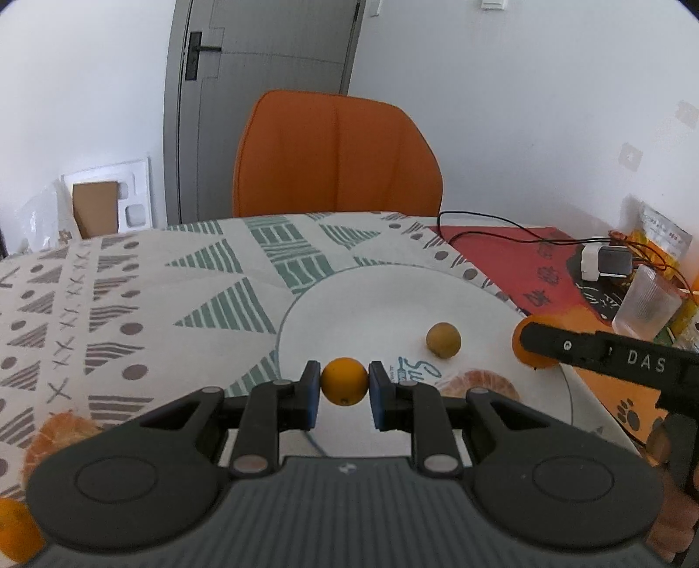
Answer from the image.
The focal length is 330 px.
### Please compute the straight-line distance between the small round orange fruit at (343, 381) and the small brownish-yellow fruit at (444, 340). [mm] A rough figure will do.
Straight line: 128 millimetres.

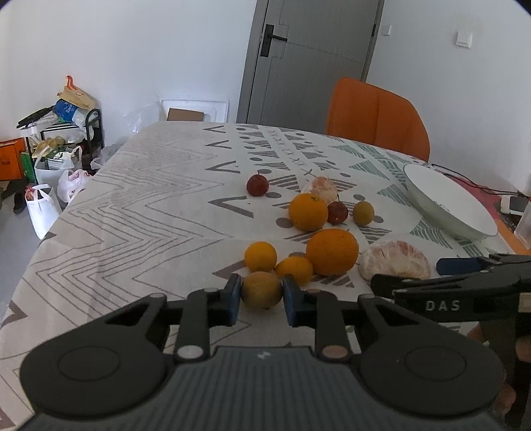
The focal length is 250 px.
### Please compute the straight-line distance between the patterned tablecloth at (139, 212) and the small yellow-green fruit at (261, 289). [mm] A rough figure will do.
Straight line: 152 millimetres.

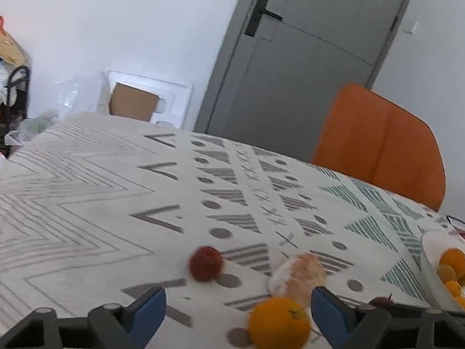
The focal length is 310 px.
### Please compute the straight-line distance between the orange chair at (384, 147) and the grey door at (310, 37). [mm] A rough figure will do.
Straight line: 965 millimetres.

